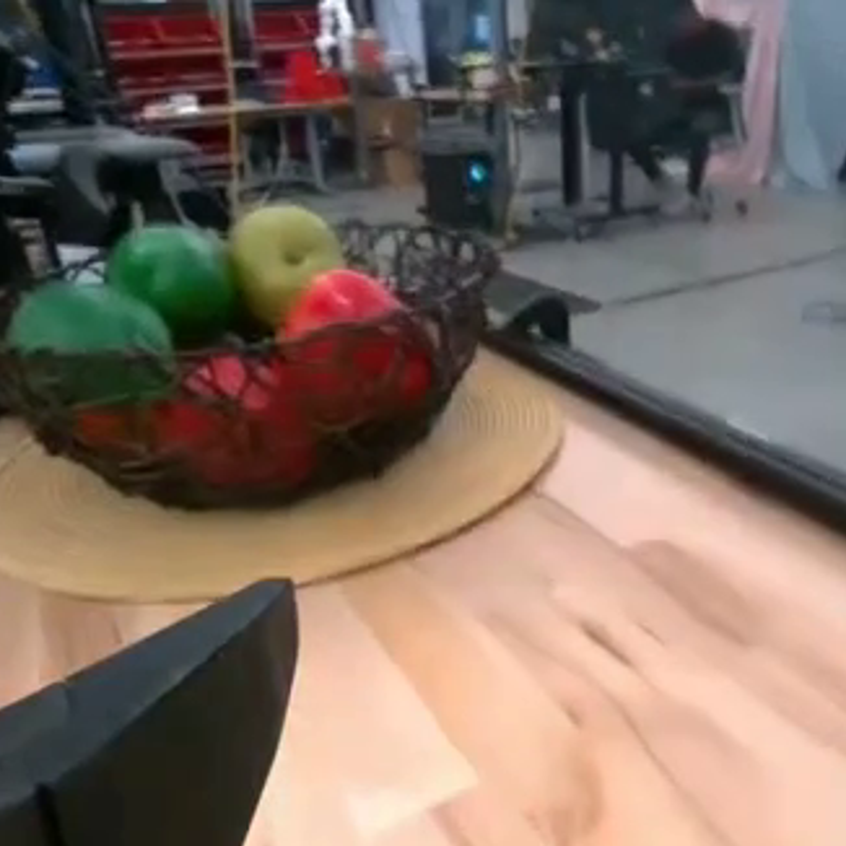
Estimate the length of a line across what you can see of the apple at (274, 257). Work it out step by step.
Real span ≈ 6.8 cm
Endpoints: (242, 289), (318, 215)
Span in pixels = √((318 - 242)² + (289 - 215)²) = 106 px
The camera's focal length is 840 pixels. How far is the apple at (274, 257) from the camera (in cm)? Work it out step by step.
Distance = focal length × real span / span in pixels = 840 × 6.8 / 106 = 53.9 cm
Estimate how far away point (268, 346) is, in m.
0.389
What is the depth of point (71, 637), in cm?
35.4
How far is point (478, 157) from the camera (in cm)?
485.2
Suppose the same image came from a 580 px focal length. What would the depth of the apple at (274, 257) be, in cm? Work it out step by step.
Distance = focal length × real span / span in pixels = 580 × 6.8 / 106 = 37.2 cm
